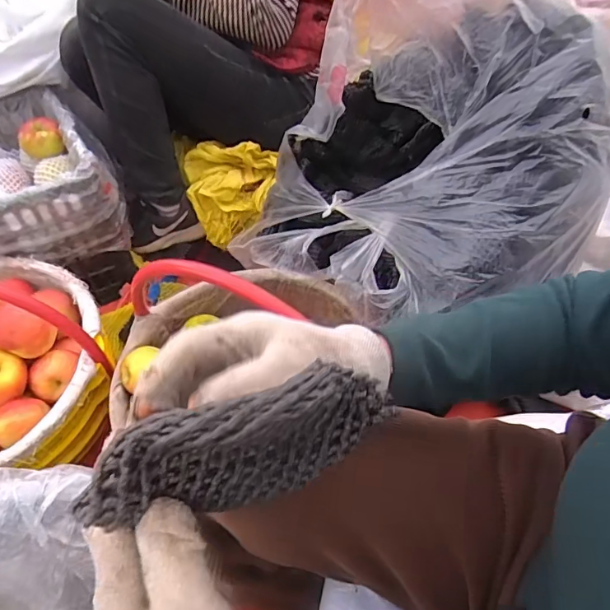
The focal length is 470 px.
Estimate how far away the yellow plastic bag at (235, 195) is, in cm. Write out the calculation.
Endpoints: (223, 146), (223, 250)
Real size ≈ 21.3 cm
Size in the image = 250 - 146 = 104 px
Distance from the camera = focal length * real size / size in the image = 470 * 21.3 / 104 = 96.3 cm
